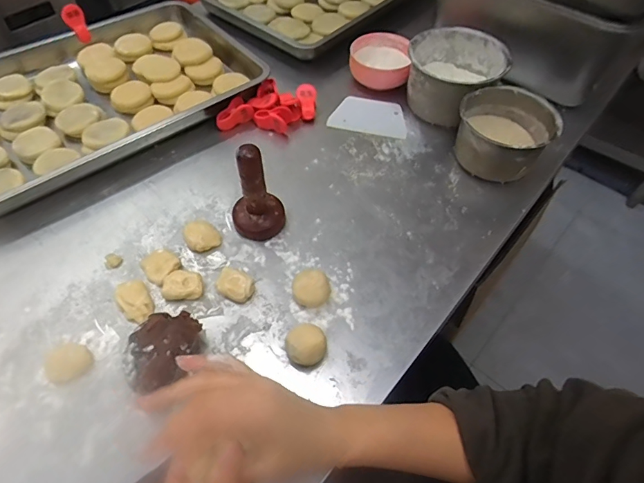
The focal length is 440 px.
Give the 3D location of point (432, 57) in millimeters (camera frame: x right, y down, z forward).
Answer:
(186, -311, 734)

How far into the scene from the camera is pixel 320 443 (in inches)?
12.38

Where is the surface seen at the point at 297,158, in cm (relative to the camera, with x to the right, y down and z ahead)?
(-3.7, -12.4, 65.2)

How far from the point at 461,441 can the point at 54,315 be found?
1.479 feet

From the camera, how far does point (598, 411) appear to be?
32.3cm

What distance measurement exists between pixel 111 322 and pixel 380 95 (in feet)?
1.78

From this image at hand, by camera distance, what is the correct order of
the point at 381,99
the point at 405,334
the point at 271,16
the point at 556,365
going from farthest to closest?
the point at 556,365
the point at 271,16
the point at 381,99
the point at 405,334

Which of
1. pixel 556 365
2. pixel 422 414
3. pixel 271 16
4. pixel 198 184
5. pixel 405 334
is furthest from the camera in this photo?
pixel 556 365

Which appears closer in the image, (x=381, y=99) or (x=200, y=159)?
(x=200, y=159)

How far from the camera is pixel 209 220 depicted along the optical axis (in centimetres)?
58.3

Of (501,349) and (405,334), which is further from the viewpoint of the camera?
(501,349)

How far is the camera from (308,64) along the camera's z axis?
791mm

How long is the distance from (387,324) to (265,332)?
13.8 cm

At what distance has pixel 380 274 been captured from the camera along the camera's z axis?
537 millimetres

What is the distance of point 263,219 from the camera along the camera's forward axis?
555mm

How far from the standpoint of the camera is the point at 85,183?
2.040 ft

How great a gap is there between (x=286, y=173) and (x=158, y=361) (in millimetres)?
319

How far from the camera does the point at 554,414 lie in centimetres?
33.8

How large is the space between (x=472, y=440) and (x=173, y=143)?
0.56 metres

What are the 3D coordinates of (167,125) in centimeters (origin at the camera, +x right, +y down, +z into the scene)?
(-23.4, -17.5, 65.5)

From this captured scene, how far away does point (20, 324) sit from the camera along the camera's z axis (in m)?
0.49

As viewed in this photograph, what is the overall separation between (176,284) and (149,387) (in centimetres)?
13.5

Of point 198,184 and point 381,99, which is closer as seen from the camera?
point 198,184
